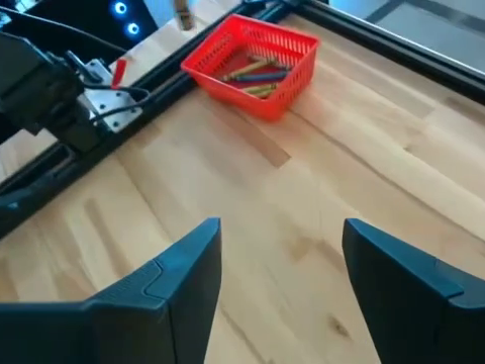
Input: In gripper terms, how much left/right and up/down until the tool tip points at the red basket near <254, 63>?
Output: 1.9 centimetres left and 5.0 centimetres up.
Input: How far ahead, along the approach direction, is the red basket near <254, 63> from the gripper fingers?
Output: Roughly 41.0 centimetres.
